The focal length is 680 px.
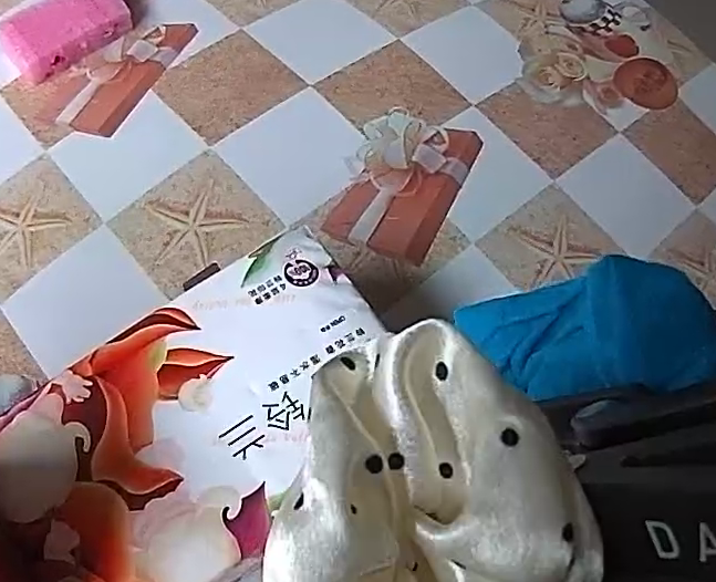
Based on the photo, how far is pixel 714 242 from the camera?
1.159 ft

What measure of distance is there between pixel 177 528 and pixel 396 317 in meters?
0.148

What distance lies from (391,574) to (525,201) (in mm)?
294

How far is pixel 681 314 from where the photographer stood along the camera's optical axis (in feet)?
0.414

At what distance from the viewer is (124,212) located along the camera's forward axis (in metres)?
0.321

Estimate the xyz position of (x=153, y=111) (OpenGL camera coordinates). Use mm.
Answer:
(-109, 100, -348)

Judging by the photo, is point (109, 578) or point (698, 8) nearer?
point (109, 578)

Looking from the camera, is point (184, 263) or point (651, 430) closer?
point (651, 430)

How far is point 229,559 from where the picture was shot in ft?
0.668

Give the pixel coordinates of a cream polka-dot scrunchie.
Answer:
(423,559)

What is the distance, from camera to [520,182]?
1.164ft

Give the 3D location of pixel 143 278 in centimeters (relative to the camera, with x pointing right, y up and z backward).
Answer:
(-10.0, 0.8, -30.7)

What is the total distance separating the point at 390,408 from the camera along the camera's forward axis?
0.299 feet

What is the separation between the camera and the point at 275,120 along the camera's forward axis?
0.352 m

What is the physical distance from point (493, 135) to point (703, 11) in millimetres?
1300

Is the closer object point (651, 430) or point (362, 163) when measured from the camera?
point (651, 430)

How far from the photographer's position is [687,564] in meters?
0.067

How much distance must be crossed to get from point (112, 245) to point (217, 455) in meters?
0.145
